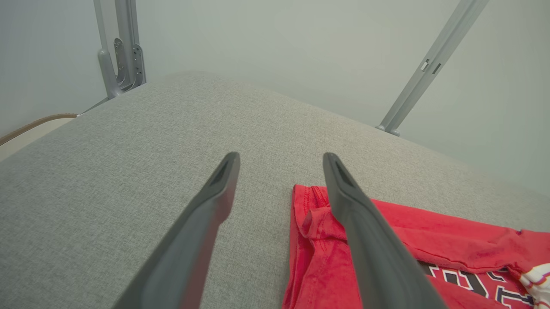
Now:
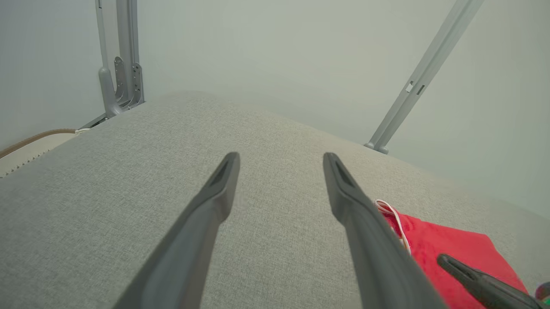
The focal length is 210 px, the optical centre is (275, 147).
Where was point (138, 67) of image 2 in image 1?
[139, 48]
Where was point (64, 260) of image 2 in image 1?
[60, 251]
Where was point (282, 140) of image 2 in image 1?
[291, 121]
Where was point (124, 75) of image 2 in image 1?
[124, 58]
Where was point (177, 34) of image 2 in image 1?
[177, 12]
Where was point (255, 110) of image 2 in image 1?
[261, 90]
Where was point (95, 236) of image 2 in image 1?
[93, 224]
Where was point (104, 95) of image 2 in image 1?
[104, 79]
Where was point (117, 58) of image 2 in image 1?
[116, 40]
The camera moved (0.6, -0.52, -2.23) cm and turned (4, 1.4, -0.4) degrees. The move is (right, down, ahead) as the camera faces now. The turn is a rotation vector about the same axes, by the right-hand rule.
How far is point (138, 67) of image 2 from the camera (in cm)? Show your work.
Same point in image 1: (139, 48)
Lens distortion: small
With the camera's turn undone = (139, 48) rotated by (-4, -1.4, 0.4) degrees = (136, 63)
Disparity in y = 63 - 67 = -4 px, too small to triangulate
Depth: about 73.7 cm
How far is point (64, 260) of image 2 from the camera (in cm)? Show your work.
Same point in image 1: (60, 251)
Lens distortion: too large to triangulate
Depth: about 16.2 cm
